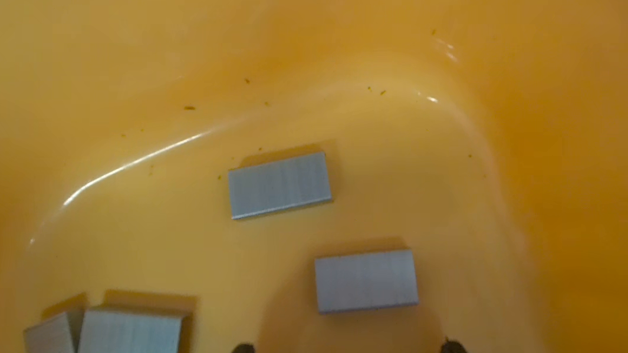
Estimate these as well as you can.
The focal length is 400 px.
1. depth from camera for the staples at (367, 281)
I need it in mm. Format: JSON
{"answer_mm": 98}
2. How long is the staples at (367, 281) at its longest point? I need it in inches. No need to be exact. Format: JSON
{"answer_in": 1}
